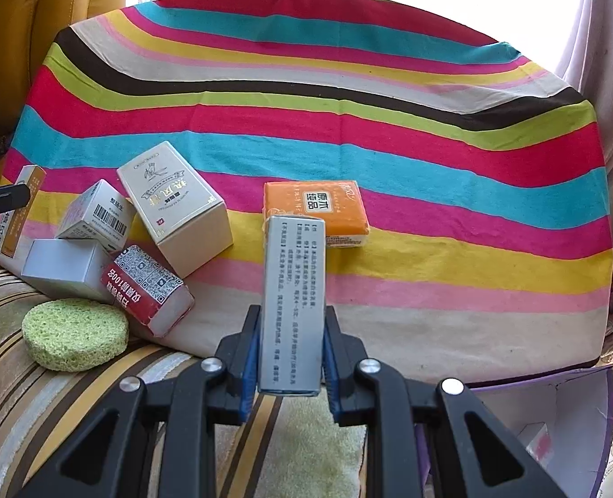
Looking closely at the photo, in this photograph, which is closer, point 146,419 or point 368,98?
point 146,419

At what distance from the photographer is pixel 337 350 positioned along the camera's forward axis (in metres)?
0.09

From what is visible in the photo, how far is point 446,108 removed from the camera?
0.37 meters

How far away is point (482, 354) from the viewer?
0.17m

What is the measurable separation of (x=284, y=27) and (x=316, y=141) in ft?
1.16

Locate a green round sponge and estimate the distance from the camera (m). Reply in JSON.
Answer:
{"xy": [75, 334], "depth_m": 0.110}

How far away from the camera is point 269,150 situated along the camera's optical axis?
0.880 feet

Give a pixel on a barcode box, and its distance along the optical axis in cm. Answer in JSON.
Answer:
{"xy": [97, 215], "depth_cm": 14.8}

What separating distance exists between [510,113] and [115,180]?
0.55m

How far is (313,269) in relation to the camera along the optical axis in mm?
108

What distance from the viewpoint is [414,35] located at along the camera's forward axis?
0.40 m

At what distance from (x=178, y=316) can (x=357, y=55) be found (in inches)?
20.68

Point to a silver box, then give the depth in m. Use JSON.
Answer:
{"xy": [63, 267], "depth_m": 0.139}

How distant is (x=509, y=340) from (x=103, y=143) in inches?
19.62

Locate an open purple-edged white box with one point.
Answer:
(557,415)

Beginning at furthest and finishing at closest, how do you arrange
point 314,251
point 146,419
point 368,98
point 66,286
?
point 368,98
point 66,286
point 314,251
point 146,419

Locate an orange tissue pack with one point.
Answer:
(317, 211)

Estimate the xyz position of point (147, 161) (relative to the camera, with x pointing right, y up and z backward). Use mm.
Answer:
(-124, 68, -181)

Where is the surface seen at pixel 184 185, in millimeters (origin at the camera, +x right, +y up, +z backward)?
(-82, 43, -170)

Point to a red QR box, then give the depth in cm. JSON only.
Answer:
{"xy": [149, 289], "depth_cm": 15.1}

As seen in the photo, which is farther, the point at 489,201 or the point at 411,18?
the point at 411,18

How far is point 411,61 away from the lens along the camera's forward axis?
0.42 metres

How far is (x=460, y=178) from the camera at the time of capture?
272mm
